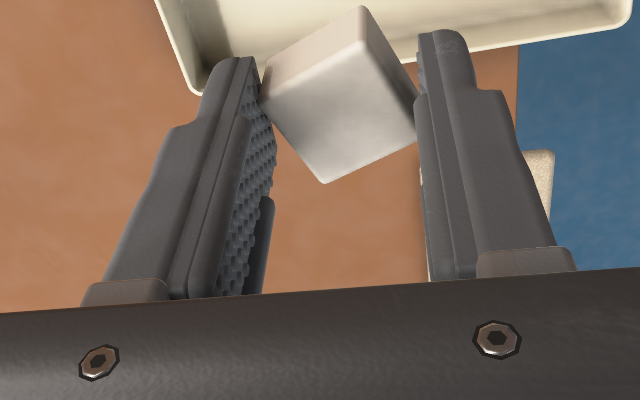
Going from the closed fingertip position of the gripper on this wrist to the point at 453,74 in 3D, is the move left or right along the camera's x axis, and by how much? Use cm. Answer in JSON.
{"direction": "right", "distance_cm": 2.1}

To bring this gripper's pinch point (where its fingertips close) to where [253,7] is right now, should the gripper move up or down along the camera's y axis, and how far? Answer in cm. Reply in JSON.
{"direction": "up", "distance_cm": 11.1}

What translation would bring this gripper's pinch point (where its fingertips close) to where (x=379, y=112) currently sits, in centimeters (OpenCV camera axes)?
(0.8, 0.6, -1.2)

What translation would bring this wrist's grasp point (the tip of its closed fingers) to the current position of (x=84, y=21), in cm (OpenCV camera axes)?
(-18.1, -10.6, 29.6)

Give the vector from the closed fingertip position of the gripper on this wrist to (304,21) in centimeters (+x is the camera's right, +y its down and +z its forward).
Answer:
(-1.7, -10.2, 28.2)

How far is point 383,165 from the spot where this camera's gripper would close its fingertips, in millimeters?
369

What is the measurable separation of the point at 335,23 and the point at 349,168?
35mm

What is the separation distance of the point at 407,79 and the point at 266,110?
38 millimetres

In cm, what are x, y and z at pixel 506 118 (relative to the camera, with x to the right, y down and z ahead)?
(3.3, -1.4, 10.6)

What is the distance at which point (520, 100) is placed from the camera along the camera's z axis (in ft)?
4.740

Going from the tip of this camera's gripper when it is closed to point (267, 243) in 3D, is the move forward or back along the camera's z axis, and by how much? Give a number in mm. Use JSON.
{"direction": "back", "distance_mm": 22}

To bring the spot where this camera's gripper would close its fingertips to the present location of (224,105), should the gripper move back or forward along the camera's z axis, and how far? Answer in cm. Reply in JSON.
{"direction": "back", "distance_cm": 2.3}

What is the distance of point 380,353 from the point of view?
0.062 metres

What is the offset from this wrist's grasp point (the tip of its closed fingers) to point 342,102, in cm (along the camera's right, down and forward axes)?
(0.0, 0.4, -1.3)

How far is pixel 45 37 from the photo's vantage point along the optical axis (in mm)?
457

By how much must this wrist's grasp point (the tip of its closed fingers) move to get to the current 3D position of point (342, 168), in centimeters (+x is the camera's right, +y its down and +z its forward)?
(0.0, 1.9, -0.1)

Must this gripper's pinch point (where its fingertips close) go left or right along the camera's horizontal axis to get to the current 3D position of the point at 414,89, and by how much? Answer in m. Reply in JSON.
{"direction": "right", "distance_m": 0.019}

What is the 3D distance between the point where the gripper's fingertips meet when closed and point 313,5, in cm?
29.6

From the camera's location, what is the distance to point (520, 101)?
1446mm

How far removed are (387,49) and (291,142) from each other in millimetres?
32
